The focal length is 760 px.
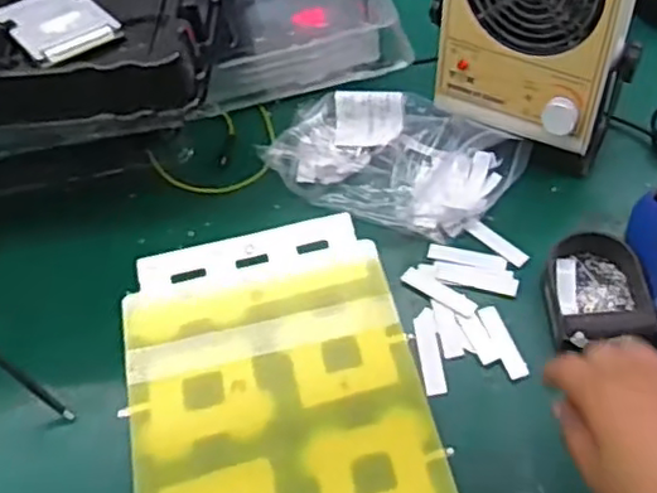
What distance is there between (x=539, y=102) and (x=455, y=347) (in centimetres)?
20.8

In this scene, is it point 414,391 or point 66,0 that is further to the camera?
point 66,0

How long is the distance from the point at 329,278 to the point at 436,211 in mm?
203

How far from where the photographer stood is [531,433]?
500mm

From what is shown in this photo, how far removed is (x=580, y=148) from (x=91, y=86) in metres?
0.372

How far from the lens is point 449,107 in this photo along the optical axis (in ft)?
2.089

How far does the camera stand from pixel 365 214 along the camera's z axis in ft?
2.083

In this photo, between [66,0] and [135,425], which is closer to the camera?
[135,425]

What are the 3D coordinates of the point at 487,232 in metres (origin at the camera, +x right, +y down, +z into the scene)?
(0.134, -0.012, 0.615)

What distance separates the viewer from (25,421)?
22.17 inches

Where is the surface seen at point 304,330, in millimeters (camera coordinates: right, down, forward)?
(-9, 44, 418)

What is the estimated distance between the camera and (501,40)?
58.3 cm

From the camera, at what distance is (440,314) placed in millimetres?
578

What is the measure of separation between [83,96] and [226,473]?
312 mm

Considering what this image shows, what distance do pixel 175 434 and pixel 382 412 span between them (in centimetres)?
9.7

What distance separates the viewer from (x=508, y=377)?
53.5 centimetres

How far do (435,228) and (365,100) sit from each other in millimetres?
139

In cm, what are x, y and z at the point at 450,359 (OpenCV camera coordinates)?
(9.2, 8.3, 55.1)

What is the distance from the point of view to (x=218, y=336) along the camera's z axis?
423mm

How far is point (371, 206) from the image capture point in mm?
642
